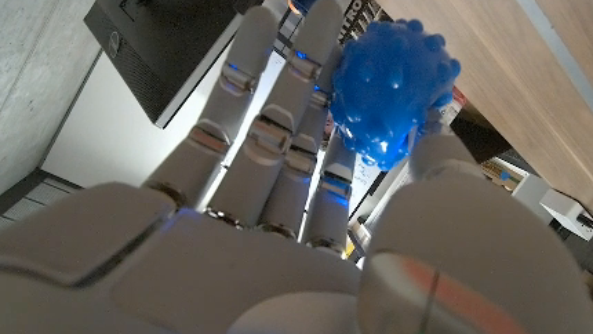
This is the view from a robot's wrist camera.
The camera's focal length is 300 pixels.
Estimate how far from the lens the spot at pixel x=101, y=79 is.
A: 3.60m B: 2.03m
Answer:
B
Depth of the spot at pixel x=563, y=188 from the viewer?
A: 0.32m B: 0.62m C: 0.16m
Answer:
B
What's the depth to the spot at pixel x=501, y=13?
A: 0.29m B: 0.55m C: 1.06m
Answer:
A
